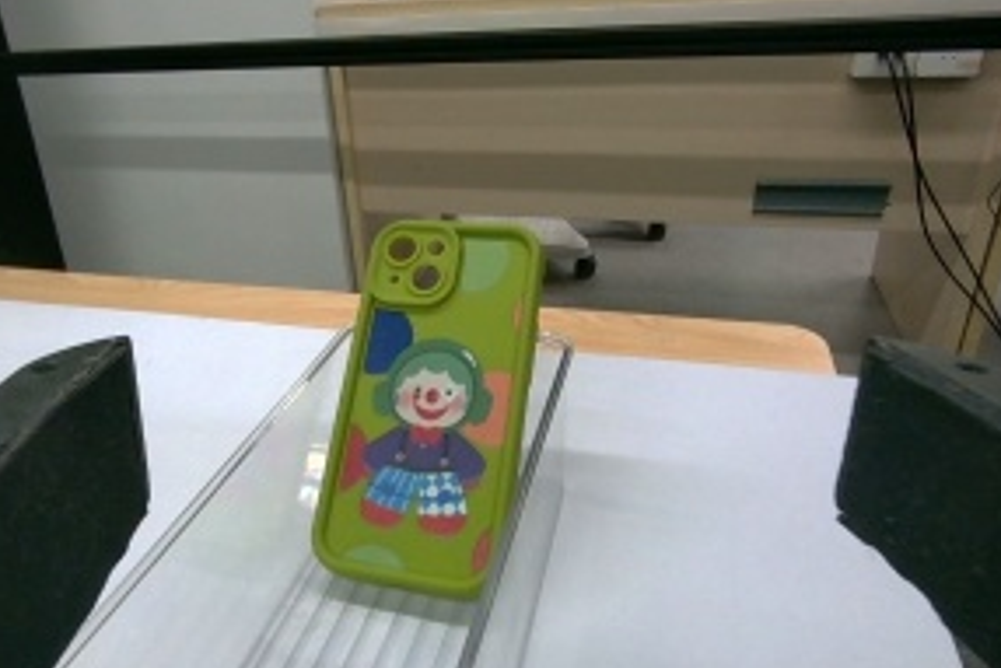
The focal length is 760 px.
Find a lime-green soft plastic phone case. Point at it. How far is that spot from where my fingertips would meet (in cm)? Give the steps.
Where the fingertips would meet: at (481, 361), depth ≈ 11.2 cm
Lime-green soft plastic phone case: at (425, 438), depth ≈ 29.8 cm
Forward = object depth - fingertip depth = 29.8 - 11.2 = 18.6 cm
Right of the fingertips ≈ -0.7 cm
Down from the fingertips ≈ 4.1 cm
Total distance = sqrt(forward^2 + right^2 + down^2) = sqrt(18.6^2 + (-0.7)^2 + 4.1^2) = 19.1 cm
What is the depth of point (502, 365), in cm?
30.1
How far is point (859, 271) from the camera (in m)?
1.933
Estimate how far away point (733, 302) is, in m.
1.827
